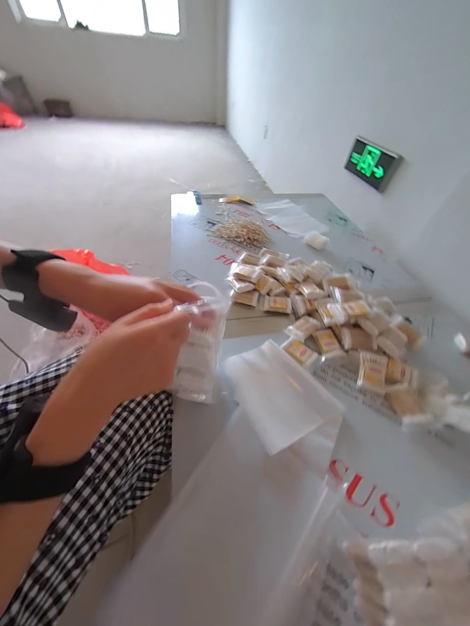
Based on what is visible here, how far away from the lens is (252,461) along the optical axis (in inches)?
14.56

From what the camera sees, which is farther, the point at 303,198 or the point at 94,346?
the point at 303,198

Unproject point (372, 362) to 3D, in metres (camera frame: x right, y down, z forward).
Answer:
(0.302, 0.108, 0.468)

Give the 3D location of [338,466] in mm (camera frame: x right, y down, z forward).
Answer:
(178, 264, 368)

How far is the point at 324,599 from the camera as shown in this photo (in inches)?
10.74

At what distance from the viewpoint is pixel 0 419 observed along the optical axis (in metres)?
0.293

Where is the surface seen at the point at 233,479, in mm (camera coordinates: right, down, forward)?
(-3, 282, 360)

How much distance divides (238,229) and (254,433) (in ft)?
2.230

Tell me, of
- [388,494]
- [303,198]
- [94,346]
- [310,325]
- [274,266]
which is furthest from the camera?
[303,198]

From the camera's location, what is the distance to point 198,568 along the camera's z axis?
0.966 ft

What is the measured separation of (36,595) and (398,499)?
49.3cm

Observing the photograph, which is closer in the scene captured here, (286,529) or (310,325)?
(286,529)

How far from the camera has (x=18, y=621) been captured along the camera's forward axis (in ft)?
0.699

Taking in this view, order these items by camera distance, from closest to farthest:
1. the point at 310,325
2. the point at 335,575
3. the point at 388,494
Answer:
the point at 335,575 < the point at 388,494 < the point at 310,325

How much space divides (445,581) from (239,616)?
24.7 cm

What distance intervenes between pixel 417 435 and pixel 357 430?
0.368 ft

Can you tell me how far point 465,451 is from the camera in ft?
1.301

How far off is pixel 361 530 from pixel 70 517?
1.301 ft

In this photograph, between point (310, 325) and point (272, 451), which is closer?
point (272, 451)

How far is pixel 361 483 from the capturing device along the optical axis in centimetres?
35.6

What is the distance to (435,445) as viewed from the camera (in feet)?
1.304

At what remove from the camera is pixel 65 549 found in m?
0.250

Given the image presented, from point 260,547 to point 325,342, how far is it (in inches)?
14.93
